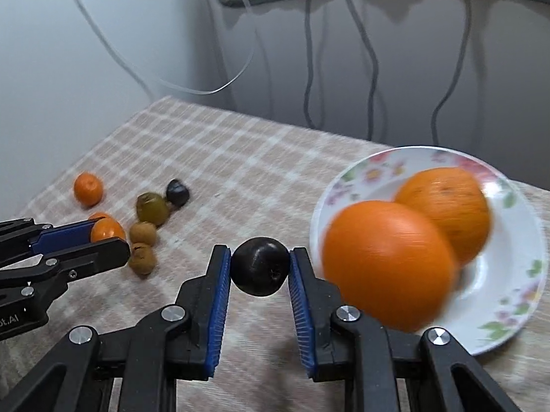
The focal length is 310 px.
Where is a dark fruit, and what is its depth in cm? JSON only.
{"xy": [260, 260], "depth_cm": 11.2}
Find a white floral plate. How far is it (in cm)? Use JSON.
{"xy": [493, 300], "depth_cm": 14.0}
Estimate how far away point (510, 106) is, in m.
0.314
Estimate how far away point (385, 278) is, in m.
0.115
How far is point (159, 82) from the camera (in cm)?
50.1
